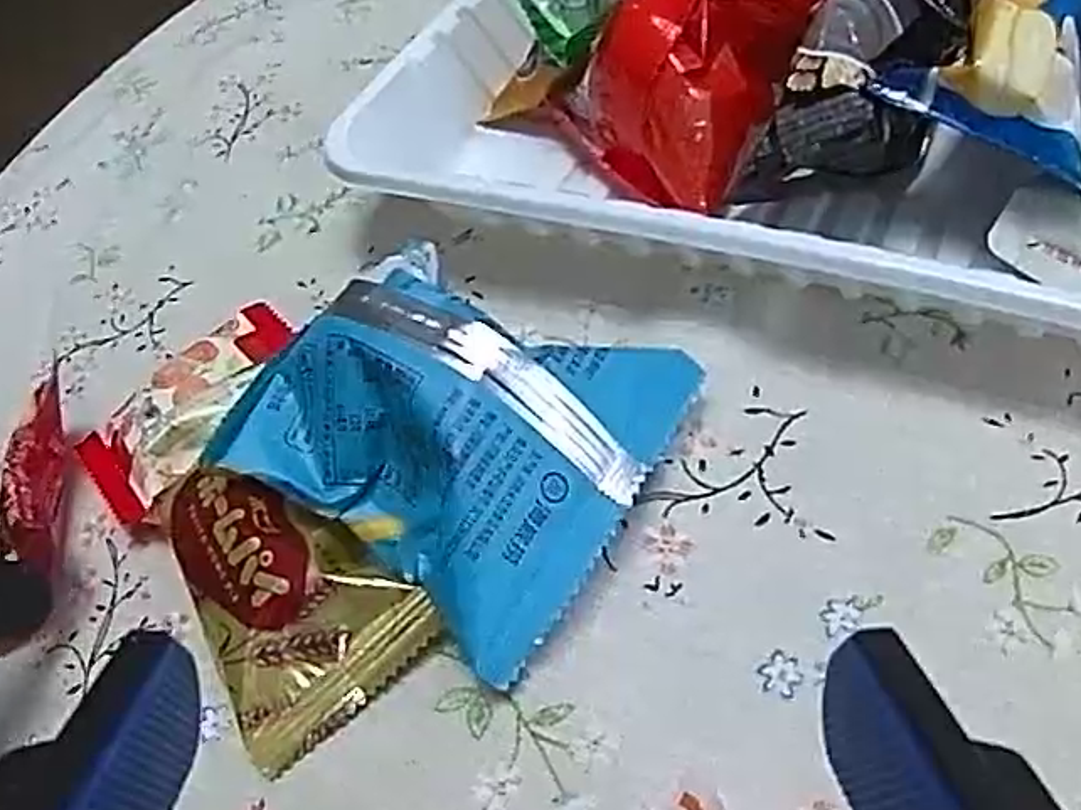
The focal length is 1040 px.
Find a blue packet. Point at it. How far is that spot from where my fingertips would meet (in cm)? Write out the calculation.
Where the fingertips would meet: at (513, 661), depth ≈ 12.9 cm
Blue packet: at (487, 463), depth ≈ 19.0 cm
Forward = object depth - fingertip depth = 19.0 - 12.9 = 6.1 cm
Right of the fingertips ≈ -0.4 cm
Down from the fingertips ≈ -2.0 cm
Total distance = √(forward² + right² + down²) = √(6.1² + (-0.4)² + (-2.0)²) = 6.4 cm
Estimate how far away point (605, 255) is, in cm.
26.5
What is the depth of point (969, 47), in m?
0.221
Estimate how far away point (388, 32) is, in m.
0.381
